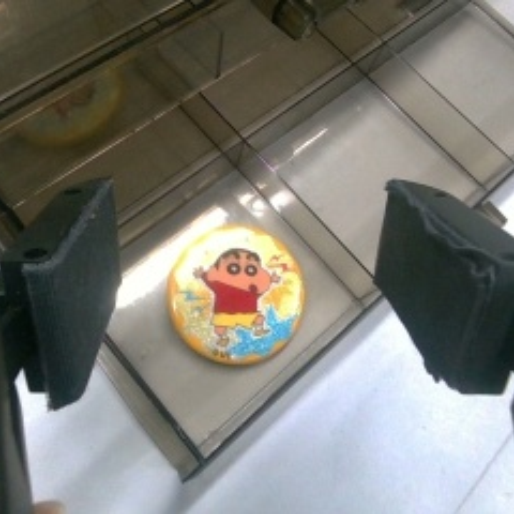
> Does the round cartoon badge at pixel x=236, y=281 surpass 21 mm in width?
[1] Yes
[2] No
1
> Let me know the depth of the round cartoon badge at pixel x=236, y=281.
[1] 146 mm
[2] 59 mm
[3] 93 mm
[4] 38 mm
1
